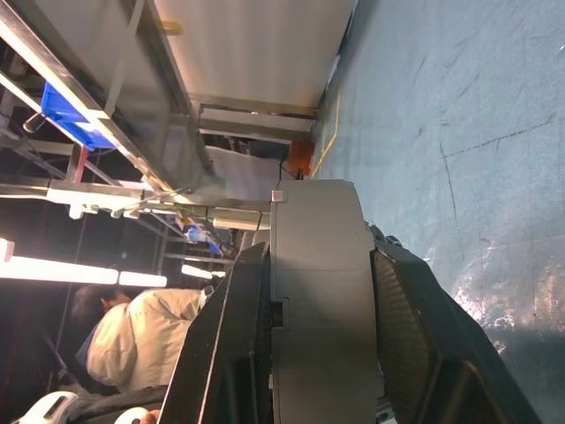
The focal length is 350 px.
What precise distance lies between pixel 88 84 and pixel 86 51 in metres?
0.04

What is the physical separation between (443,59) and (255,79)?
29.73 inches

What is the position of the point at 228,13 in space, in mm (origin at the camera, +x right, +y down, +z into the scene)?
(-110, -444, 771)

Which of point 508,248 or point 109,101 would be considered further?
point 109,101

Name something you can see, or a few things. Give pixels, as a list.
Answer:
- person [133, 339]

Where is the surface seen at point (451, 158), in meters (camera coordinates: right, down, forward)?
(0.115, -0.035, 0.228)

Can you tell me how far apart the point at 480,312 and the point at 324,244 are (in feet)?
0.46

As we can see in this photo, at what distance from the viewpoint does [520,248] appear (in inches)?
6.20

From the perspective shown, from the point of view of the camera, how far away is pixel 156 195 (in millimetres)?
959

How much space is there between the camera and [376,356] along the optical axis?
3.07 inches

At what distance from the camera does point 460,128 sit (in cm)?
22.1

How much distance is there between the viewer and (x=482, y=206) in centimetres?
18.9

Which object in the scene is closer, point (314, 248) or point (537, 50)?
point (314, 248)

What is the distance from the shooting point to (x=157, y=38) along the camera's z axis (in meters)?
0.76

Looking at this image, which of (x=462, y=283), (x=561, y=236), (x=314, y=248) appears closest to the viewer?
(x=314, y=248)

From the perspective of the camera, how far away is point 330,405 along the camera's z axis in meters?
0.08

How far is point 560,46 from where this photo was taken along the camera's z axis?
0.15 m

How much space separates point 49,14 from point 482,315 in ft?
1.61
